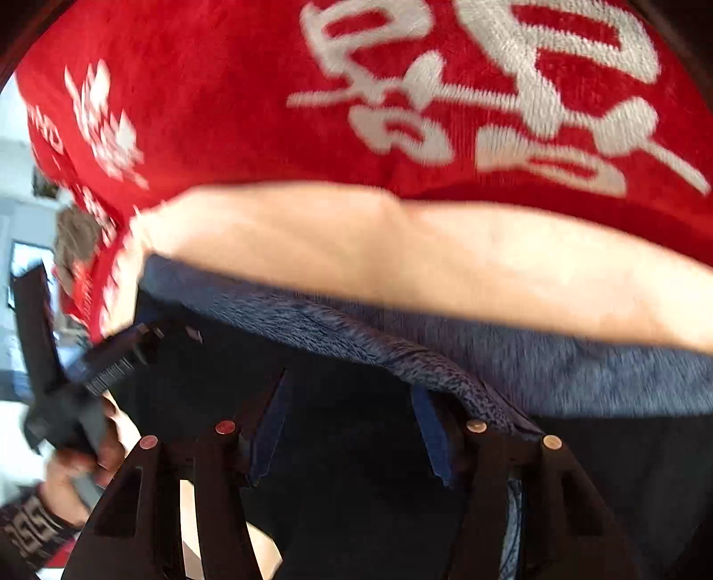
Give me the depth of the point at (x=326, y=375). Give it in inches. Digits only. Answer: 6.8
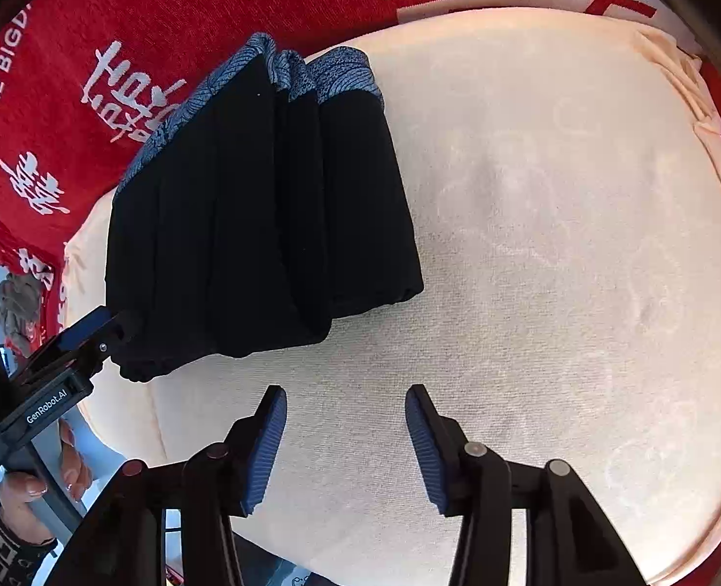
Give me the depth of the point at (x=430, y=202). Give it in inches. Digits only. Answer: 5.9
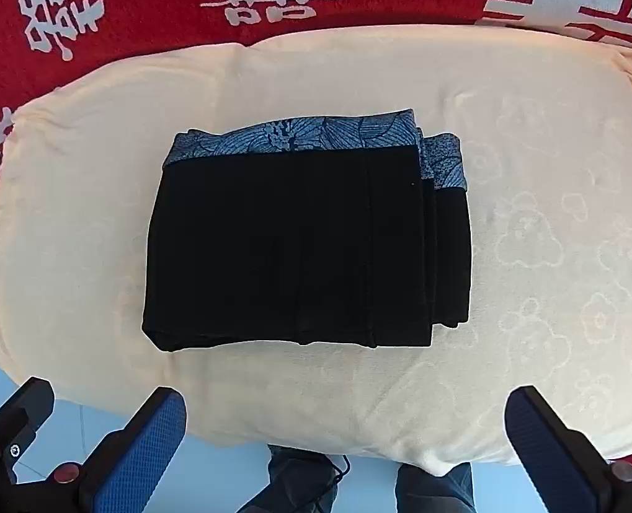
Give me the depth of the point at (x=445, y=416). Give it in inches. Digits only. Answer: 8.7
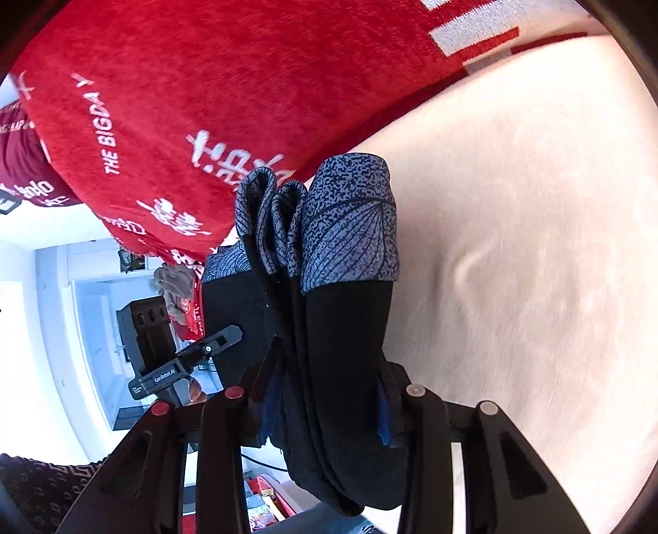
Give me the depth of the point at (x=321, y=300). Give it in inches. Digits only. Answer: 3.5
